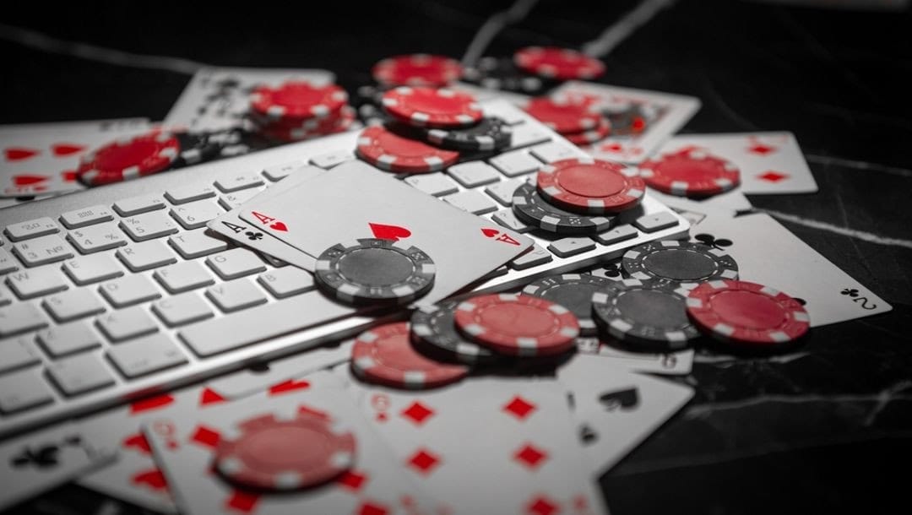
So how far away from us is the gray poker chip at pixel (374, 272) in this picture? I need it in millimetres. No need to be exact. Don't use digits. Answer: five hundred eight millimetres
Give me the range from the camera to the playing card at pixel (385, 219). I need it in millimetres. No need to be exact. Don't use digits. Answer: five hundred forty-three millimetres
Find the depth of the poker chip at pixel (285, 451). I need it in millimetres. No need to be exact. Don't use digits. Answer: four hundred forty millimetres
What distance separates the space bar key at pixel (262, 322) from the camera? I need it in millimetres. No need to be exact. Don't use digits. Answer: four hundred eighty-eight millimetres
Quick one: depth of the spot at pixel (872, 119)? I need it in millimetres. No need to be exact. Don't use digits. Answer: six hundred ninety-four millimetres
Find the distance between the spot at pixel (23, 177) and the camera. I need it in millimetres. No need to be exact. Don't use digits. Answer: six hundred nineteen millimetres
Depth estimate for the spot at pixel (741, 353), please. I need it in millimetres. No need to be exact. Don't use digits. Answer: four hundred ninety-five millimetres
